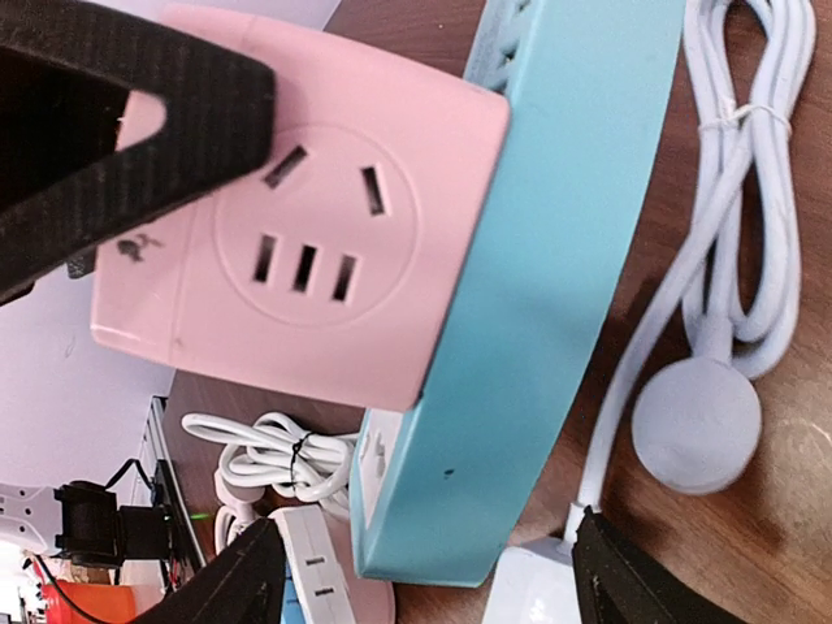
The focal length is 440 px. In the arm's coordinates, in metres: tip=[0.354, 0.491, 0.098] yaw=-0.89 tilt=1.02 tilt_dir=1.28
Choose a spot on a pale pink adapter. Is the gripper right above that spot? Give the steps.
Pale pink adapter: pixel (302, 280)
Going straight down, the gripper lands at: (429, 545)
Gap right in the picture ≈ 0.017 m, ignoring height (the point only appears left of the landing spot because of the viewpoint)
Gap up in the picture ≈ 0.046 m
Picture right, in the arm's axes = (cos(yaw), sin(yaw)) = (cos(-0.89), sin(-0.89)) = (0.629, -0.777)
Picture up, in the arm's axes = (-sin(yaw), cos(yaw)) = (0.777, 0.629)
Move = gap right × picture right + gap up × picture up = 0.017 × (0.629, -0.777) + 0.046 × (0.777, 0.629) = (0.046, 0.016) m
New position = tip + move = (0.354, 0.491) + (0.046, 0.016) = (0.400, 0.507) m
Length of the move = √(0.046² + 0.016²) = 0.049 m
Lined up (within 0.02 m)? 0.049 ≥ 0.02, so no
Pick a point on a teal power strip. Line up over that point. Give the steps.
Teal power strip: pixel (581, 70)
Going straight down, the gripper lands at: (429, 545)
Gap right in the picture ≈ 0.061 m
Gap up in the picture ≈ 0.080 m
Picture right, in the arm's axes = (cos(yaw), sin(yaw)) = (cos(-0.89), sin(-0.89)) = (0.629, -0.777)
Picture up, in the arm's axes = (-sin(yaw), cos(yaw)) = (0.777, 0.629)
Move = gap right × picture right + gap up × picture up = 0.061 × (0.629, -0.777) + 0.080 × (0.777, 0.629) = (0.101, 0.003) m
New position = tip + move = (0.354, 0.491) + (0.101, 0.003) = (0.455, 0.494) m
Length of the move = √(0.101² + 0.003²) = 0.101 m
Lined up to begin with (within 0.02 m)? 0.101 ≥ 0.02, so no
